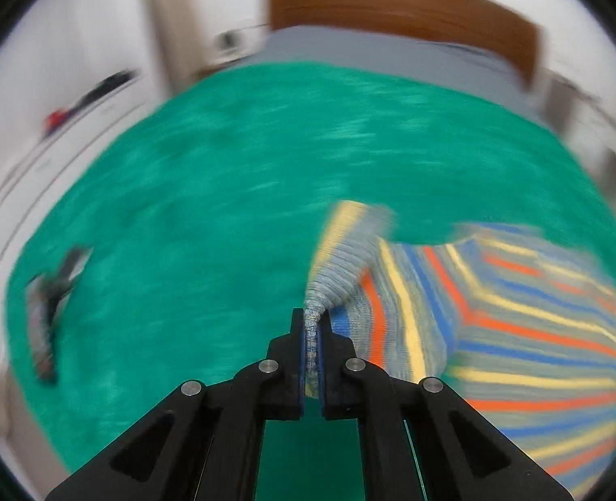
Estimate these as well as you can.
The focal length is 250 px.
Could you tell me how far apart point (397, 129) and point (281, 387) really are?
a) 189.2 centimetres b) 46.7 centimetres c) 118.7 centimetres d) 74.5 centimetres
b
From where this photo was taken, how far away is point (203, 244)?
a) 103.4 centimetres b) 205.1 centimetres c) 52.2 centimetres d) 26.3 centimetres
d
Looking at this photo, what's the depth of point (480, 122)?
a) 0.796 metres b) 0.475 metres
b
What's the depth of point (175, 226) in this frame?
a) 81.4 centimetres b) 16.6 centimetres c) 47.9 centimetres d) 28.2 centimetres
d
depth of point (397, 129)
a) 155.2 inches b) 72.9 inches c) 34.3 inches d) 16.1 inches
d
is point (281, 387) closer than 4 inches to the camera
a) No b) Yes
b
